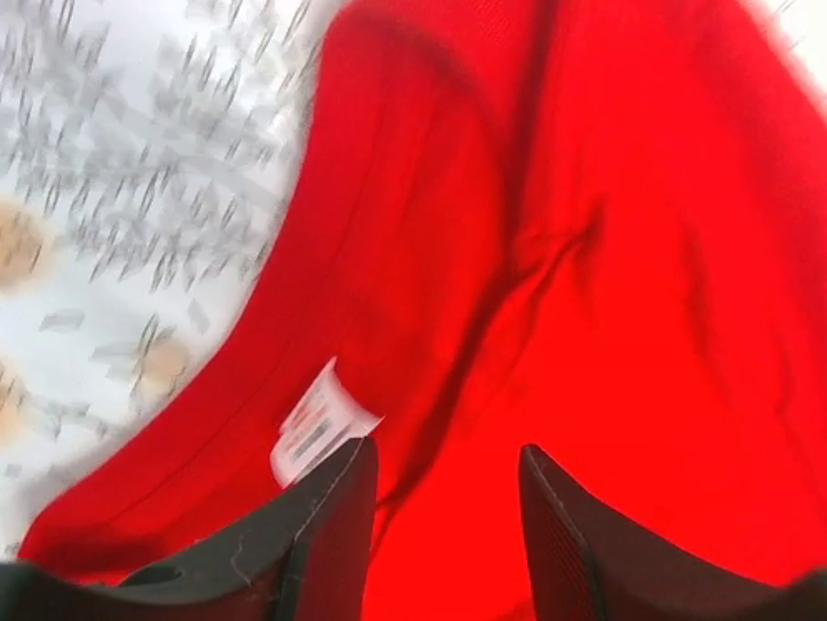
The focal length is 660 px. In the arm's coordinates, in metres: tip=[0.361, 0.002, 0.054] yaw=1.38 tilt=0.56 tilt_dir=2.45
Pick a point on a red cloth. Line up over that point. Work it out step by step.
Red cloth: at (581, 230)
Where the gripper would land: (403, 391)
Offset right in the picture ≈ 0.048 m
Offset up in the picture ≈ 0.044 m
Picture right, in the arm's axes = (cos(yaw), sin(yaw)) = (cos(1.38), sin(1.38)) = (0.190, 0.982)
Picture up, in the arm's axes = (-sin(yaw), cos(yaw)) = (-0.982, 0.190)
Move = offset right × picture right + offset up × picture up = 0.048 × (0.190, 0.982) + 0.044 × (-0.982, 0.190) = (-0.034, 0.055) m
Goal = tip + move = (0.361, 0.002) + (-0.034, 0.055) = (0.327, 0.057) m
Length of the move = √((-0.034)² + 0.055²) = 0.065 m
Lined up already (within 0.02 m)? 0.065 ≥ 0.02, so no
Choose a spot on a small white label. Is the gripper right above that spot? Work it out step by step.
Small white label: at (325, 417)
Where the gripper would land: (403, 391)
Offset right in the picture ≈ -0.024 m
Offset up in the picture ≈ 0.002 m
Picture right, in the arm's axes = (cos(yaw), sin(yaw)) = (cos(1.38), sin(1.38)) = (0.190, 0.982)
Picture up, in the arm's axes = (-sin(yaw), cos(yaw)) = (-0.982, 0.190)
Move = offset right × picture right + offset up × picture up = -0.024 × (0.190, 0.982) + 0.002 × (-0.982, 0.190) = (-0.007, -0.023) m
Goal = tip + move = (0.361, 0.002) + (-0.007, -0.023) = (0.354, -0.021) m
Length of the move = √((-0.007)² + (-0.023)²) = 0.024 m
Lined up (within 0.02 m)? 0.024 ≥ 0.02, so no
